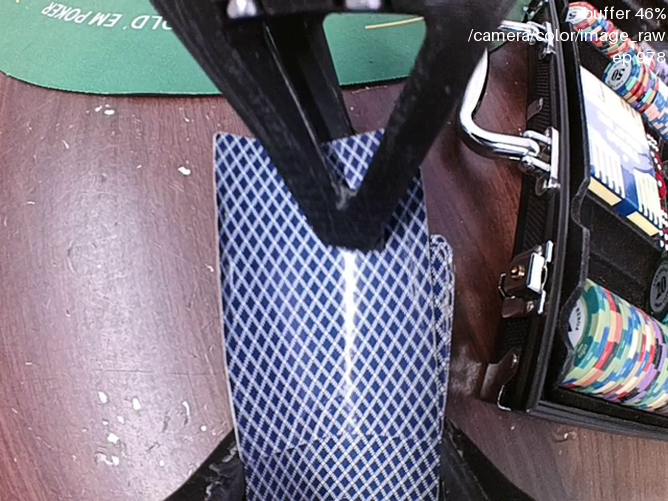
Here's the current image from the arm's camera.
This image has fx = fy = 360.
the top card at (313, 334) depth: 8.4 cm
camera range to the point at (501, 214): 14.5 cm
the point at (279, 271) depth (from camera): 8.5 cm
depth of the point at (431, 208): 13.9 cm
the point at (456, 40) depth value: 5.0 cm
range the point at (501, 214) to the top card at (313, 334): 10.5 cm
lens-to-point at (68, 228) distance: 10.9 cm
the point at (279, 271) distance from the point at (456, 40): 6.4 cm
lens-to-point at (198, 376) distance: 10.7 cm
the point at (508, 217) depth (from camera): 14.5 cm
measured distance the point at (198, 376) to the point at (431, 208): 10.7 cm
